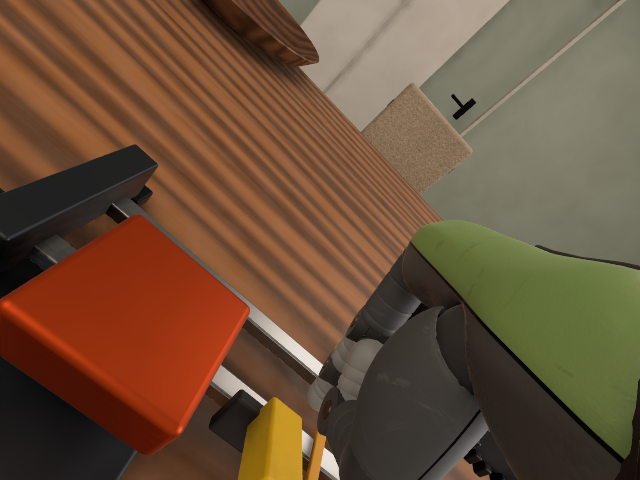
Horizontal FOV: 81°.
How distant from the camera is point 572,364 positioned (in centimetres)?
5.5

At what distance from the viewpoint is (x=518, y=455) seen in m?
0.062

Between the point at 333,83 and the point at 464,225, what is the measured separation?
9.966 feet

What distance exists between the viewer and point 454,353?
0.267 feet

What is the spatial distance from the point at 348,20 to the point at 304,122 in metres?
2.368

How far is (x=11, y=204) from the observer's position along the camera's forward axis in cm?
17.5

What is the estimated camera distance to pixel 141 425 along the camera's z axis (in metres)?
0.157

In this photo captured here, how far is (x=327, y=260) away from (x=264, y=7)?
882 mm

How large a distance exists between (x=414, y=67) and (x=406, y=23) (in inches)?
11.64

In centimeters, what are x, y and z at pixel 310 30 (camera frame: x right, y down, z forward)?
(-7.1, -155.8, 277.9)

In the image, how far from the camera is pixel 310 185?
59.4 cm

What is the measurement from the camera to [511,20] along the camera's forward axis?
2615 mm

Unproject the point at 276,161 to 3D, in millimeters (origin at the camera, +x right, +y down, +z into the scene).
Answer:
(-65, -117, 559)

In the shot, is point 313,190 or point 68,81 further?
point 313,190

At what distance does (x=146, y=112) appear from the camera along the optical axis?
40.1cm

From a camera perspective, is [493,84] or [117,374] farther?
[493,84]

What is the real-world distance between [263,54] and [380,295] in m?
0.859

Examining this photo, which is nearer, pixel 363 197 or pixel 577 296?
pixel 577 296

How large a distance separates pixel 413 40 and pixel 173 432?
303.6 cm

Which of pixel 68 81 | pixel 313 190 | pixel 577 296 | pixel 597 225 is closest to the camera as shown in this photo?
pixel 577 296

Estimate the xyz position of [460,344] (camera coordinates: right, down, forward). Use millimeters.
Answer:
(31, 23, 81)

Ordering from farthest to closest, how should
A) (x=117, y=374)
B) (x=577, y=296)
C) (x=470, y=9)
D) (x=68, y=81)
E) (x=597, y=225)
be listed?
(x=597, y=225)
(x=470, y=9)
(x=68, y=81)
(x=117, y=374)
(x=577, y=296)

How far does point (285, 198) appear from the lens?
507mm
